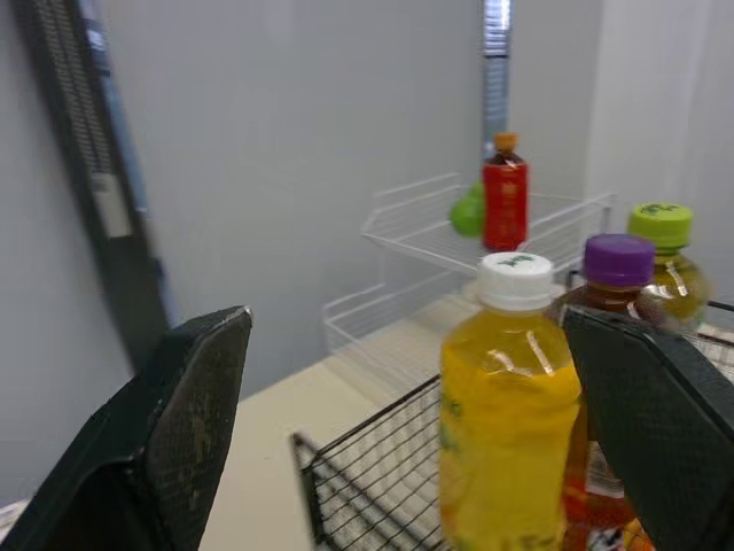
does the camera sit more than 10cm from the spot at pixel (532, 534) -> yes
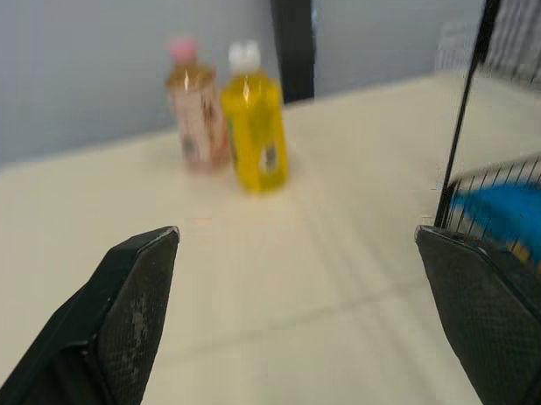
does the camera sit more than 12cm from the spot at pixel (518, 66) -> yes
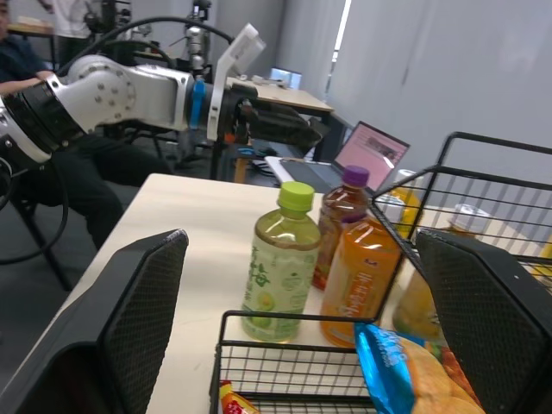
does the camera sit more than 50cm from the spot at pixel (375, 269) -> no
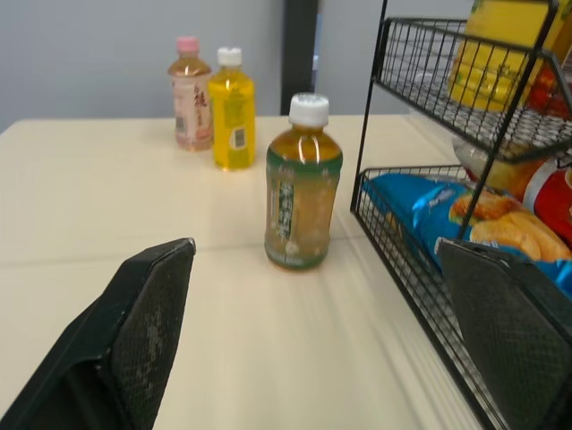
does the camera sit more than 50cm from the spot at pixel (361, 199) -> no
